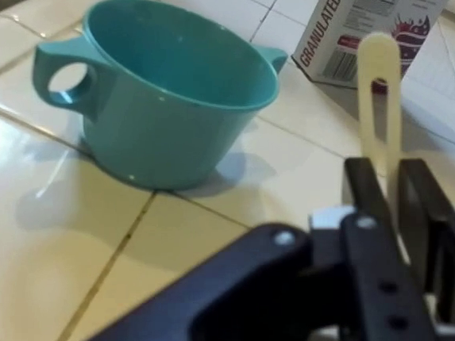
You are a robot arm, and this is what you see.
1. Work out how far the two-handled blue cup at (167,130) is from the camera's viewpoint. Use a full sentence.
Along the camera's viewing axis, the two-handled blue cup at (167,130) is 251 mm out.
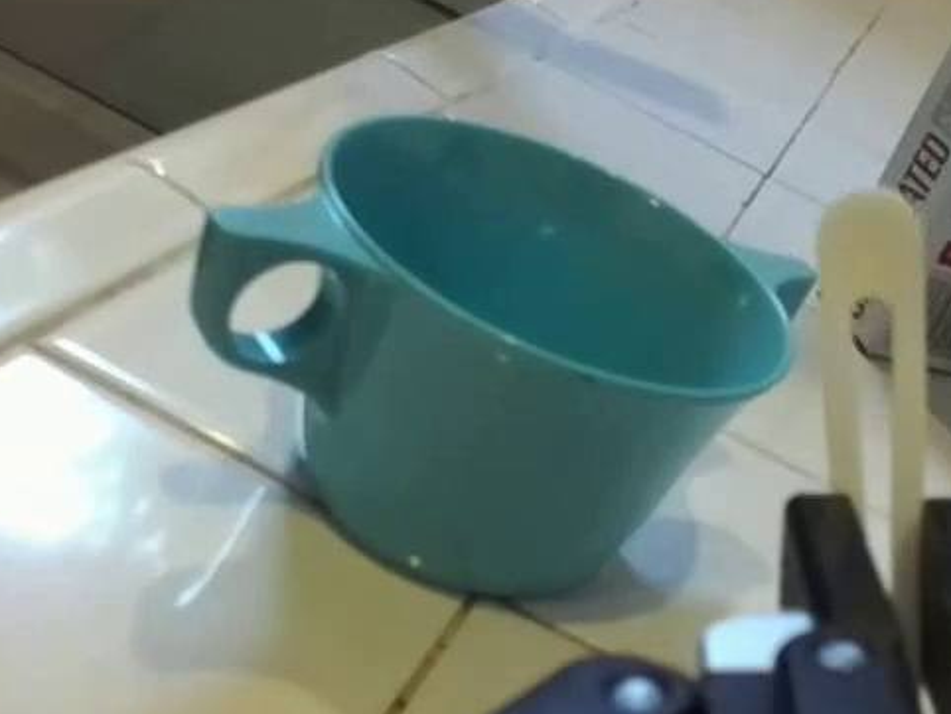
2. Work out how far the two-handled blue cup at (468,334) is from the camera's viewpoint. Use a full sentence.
Along the camera's viewing axis, the two-handled blue cup at (468,334) is 236 mm out.
